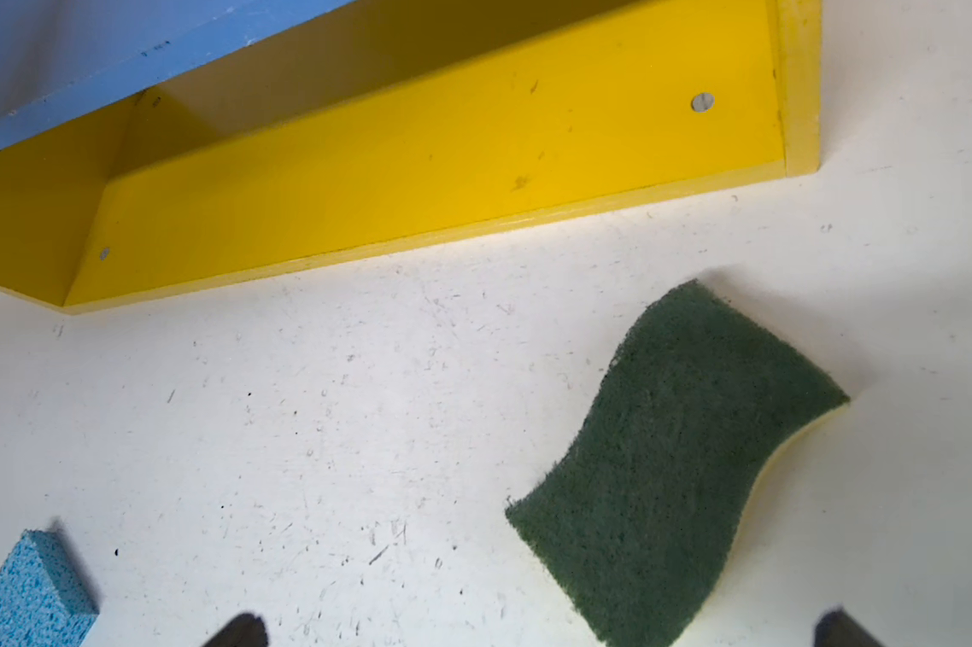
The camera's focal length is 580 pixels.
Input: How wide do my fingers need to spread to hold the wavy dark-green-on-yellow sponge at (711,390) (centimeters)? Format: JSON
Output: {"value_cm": 6.1}
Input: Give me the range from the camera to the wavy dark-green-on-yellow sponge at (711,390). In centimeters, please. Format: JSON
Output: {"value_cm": 20.0}
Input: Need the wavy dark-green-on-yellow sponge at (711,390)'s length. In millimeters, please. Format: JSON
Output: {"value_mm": 110}
